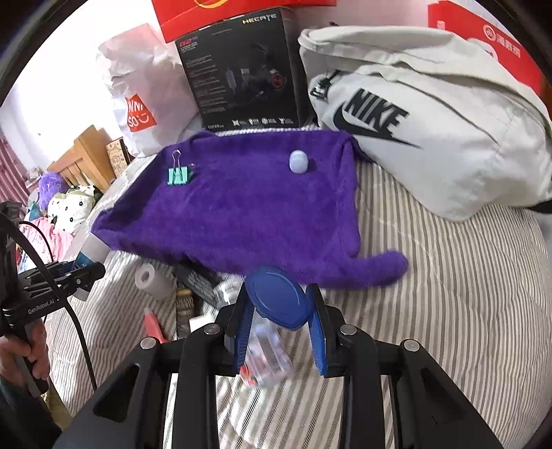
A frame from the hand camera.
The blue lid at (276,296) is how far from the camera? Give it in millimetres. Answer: about 95mm
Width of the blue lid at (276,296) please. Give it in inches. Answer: about 0.9in
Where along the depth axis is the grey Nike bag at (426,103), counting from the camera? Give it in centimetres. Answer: about 14.2cm
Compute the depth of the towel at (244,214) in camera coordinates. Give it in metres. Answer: about 0.239m
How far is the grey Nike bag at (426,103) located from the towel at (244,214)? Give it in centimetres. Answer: about 23.4cm
